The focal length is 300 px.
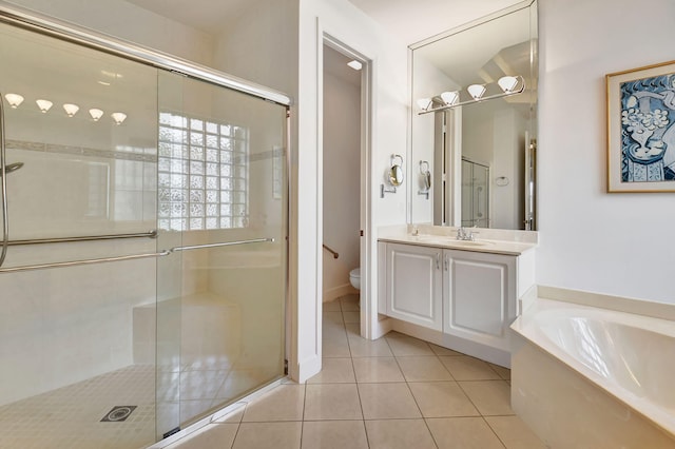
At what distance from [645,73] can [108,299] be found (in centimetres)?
371

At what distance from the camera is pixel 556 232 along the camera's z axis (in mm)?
2100

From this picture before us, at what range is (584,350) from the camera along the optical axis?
1.71m

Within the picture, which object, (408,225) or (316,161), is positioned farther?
(408,225)

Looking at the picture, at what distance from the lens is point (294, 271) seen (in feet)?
6.28

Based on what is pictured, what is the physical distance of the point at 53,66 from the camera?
1.71m

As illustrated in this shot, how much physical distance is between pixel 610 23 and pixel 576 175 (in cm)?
96

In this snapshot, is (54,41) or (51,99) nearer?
(54,41)

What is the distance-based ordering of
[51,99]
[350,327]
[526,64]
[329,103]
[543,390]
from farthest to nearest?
[329,103] → [350,327] → [526,64] → [51,99] → [543,390]

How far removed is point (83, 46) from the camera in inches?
50.7

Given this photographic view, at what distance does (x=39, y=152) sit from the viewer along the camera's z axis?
5.73 ft

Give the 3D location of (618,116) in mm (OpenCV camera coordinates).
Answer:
(1765, -679, 1854)

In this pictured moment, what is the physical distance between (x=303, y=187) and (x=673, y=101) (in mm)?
2222

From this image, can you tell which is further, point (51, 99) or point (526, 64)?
point (526, 64)

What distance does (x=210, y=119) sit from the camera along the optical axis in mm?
1933

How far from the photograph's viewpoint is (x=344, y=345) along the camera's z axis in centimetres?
242

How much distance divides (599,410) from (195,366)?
203cm

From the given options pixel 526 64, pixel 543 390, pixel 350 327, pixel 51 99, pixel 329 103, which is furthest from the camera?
pixel 329 103

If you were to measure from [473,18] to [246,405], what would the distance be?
10.5 ft

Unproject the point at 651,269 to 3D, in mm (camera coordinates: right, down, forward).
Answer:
(1903, 272, 1790)

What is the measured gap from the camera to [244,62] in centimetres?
238

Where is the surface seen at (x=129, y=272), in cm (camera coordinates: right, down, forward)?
(-149, 34, 211)

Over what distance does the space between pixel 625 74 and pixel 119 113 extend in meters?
3.25
